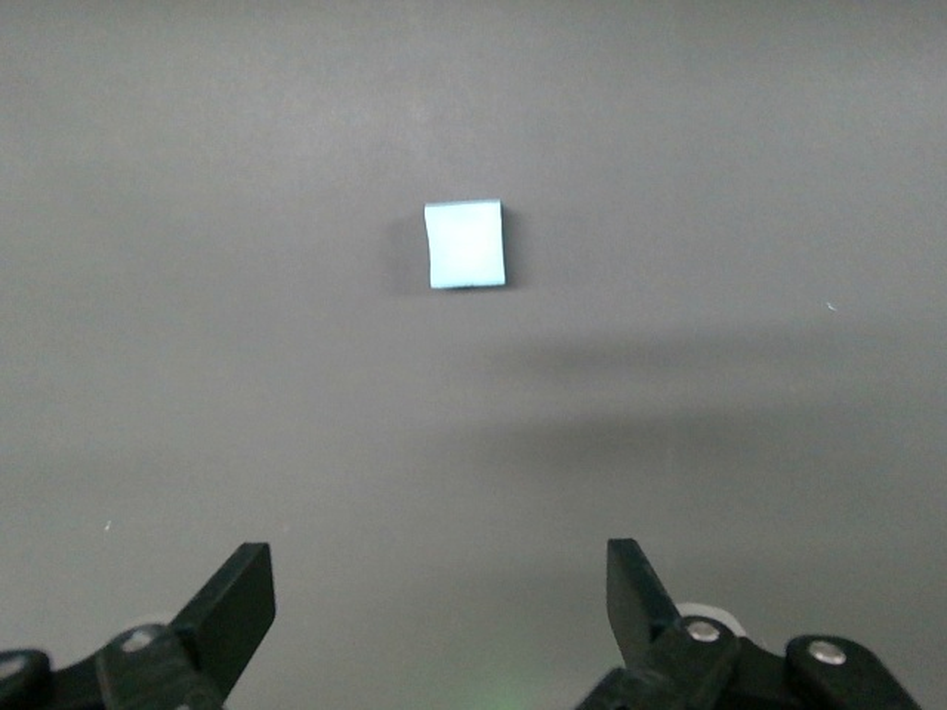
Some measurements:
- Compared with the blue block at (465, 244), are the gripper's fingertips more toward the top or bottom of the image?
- bottom
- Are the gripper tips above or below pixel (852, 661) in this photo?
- above
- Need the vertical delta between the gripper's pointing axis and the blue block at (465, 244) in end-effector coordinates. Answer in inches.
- up by 5.0 inches
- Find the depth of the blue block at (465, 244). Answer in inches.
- 17.5 inches
